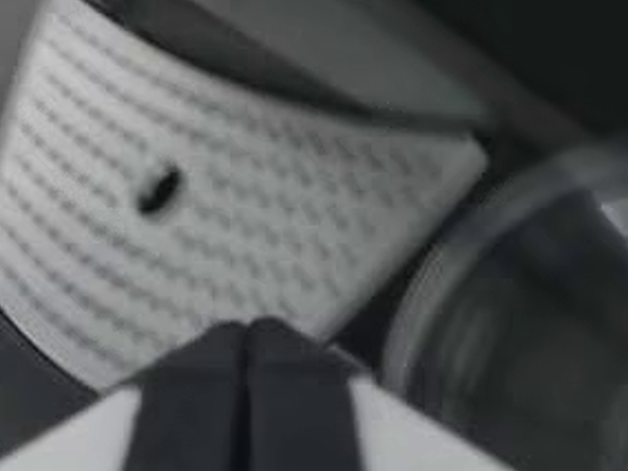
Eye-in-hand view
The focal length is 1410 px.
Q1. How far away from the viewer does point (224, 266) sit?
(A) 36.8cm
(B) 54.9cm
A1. (A)

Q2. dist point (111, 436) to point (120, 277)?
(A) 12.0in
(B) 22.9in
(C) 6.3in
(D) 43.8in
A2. (A)

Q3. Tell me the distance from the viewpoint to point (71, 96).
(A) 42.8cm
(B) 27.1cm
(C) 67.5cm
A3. (A)

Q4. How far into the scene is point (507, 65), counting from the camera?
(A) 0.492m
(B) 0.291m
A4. (B)

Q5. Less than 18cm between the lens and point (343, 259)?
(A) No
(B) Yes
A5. (A)

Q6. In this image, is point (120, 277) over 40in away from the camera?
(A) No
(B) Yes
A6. (A)

